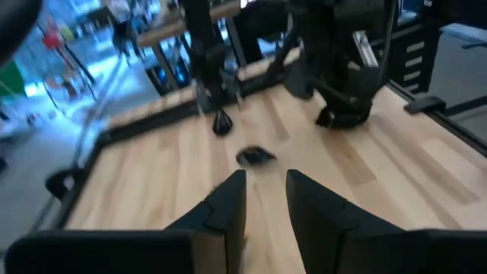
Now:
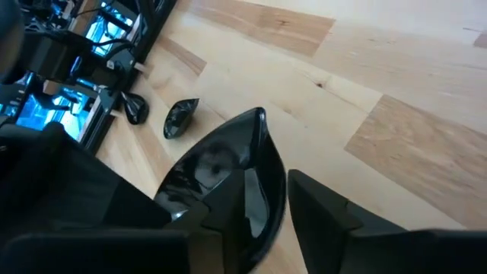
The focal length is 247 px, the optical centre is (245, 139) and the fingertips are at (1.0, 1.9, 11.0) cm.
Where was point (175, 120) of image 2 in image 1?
[248, 156]
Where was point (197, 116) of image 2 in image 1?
[265, 167]
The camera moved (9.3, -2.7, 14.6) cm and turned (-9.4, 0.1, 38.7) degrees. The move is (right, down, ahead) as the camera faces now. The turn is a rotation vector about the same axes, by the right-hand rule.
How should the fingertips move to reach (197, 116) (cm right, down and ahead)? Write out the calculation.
Match in image 1: (265, 167)
Lens distortion: small
With the camera's turn undone = (265, 167) rotated by (9.4, -0.1, -38.7) degrees = (264, 111)
Shift in x = 264 - 197 = 67 px
Pixels from centre = 264 - 245 = 19 px
Depth = (focal length * move right - pixels from centre * move ahead) / shift = (247 * 9.3 - 19 * 14.6) / 67 = (2297.1 - 277.4) / 67 = 2019.7 / 67 = 30.1 cm
Right of the camera = (x - centre x) * depth / focal length = (197 - 245) * 30.1 / 247 = -5.8 cm
Down from the camera = (y - centre y) * depth / focal length = (116 - 139) * 30.1 / 247 = -2.8 cm
Offset = (right, down, depth) - fingertips = (-5.8, -2.8, 30.1) - (1.0, 1.9, 11.0) = (-6.8, -4.7, 19.1) cm
Between the fingers? no
